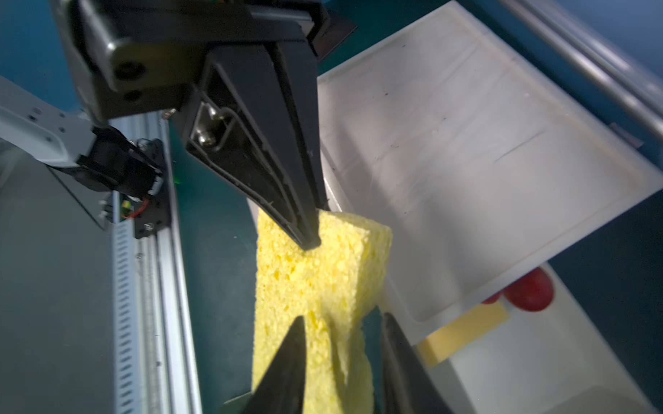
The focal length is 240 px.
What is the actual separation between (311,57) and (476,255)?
14.2 centimetres

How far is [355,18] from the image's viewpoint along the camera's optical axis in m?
0.57

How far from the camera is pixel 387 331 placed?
8.5 centimetres

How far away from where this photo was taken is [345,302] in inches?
3.80

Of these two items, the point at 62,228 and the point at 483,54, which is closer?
the point at 483,54

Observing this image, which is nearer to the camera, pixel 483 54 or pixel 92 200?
pixel 483 54

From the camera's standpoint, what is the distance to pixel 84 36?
7.3 centimetres

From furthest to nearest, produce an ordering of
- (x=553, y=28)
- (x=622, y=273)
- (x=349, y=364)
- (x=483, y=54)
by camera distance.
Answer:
(x=553, y=28), (x=622, y=273), (x=483, y=54), (x=349, y=364)

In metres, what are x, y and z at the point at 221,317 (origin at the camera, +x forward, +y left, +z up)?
(0.404, 0.176, -0.164)

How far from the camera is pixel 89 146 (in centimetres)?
37.1

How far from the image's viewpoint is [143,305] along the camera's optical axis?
17.14 inches

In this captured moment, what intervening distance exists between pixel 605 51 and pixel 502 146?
0.36 meters

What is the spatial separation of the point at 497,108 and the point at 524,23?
391 mm

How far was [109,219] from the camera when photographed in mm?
489

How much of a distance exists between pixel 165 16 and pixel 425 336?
180 millimetres

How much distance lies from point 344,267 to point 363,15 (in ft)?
2.16

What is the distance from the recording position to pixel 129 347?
16.36 inches

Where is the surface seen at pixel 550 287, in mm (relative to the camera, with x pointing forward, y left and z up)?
(160, -146, -50)

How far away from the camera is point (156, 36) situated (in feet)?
0.23

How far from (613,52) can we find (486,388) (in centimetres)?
46.7

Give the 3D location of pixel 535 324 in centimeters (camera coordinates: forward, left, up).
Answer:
(30.9, -26.1, -14.0)

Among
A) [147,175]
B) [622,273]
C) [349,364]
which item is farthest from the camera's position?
[147,175]

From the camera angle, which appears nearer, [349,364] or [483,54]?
[349,364]
